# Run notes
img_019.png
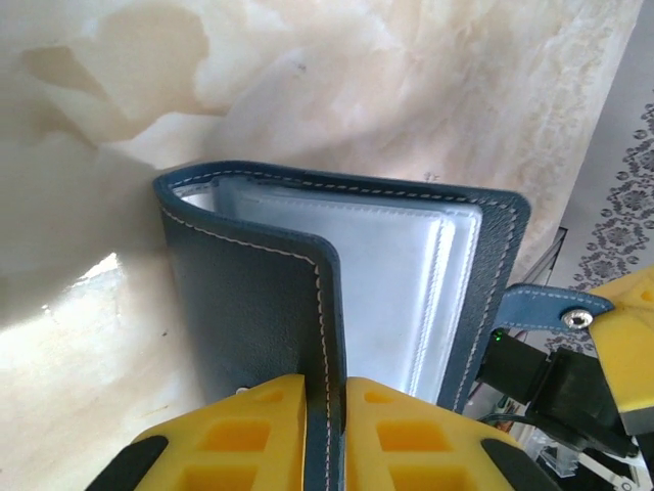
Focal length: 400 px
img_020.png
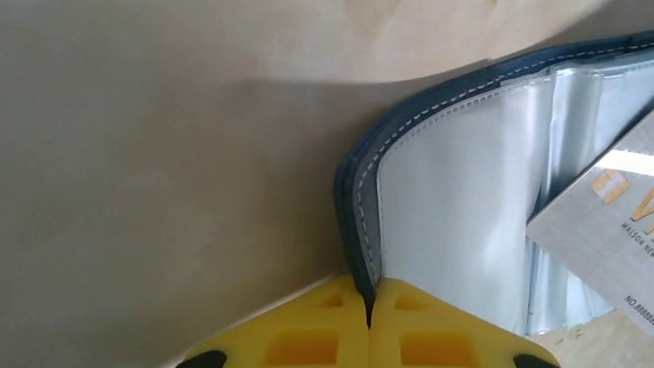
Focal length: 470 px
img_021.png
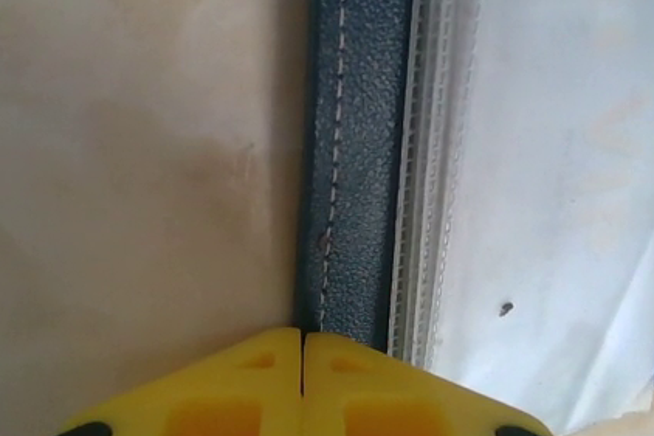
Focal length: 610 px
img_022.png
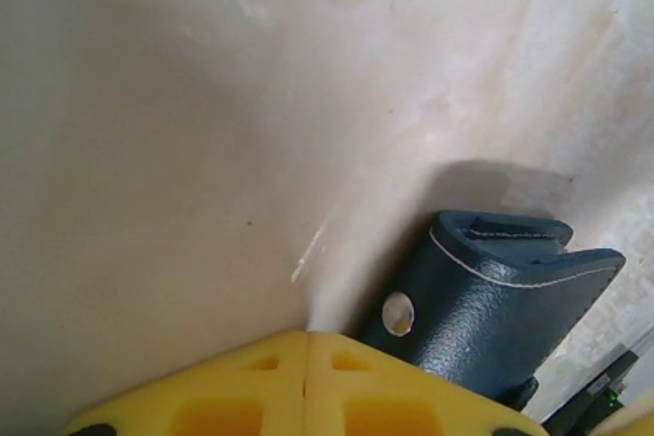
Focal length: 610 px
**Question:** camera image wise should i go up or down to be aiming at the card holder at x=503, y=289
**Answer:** Up

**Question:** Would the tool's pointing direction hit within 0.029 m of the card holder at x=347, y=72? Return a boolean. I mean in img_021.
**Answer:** False

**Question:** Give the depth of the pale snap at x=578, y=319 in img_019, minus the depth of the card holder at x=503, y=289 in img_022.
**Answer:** 0.054 m

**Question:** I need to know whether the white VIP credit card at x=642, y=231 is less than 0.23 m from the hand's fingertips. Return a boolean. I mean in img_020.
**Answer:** True

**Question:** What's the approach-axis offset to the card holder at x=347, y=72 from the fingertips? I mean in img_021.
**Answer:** 0.005 m

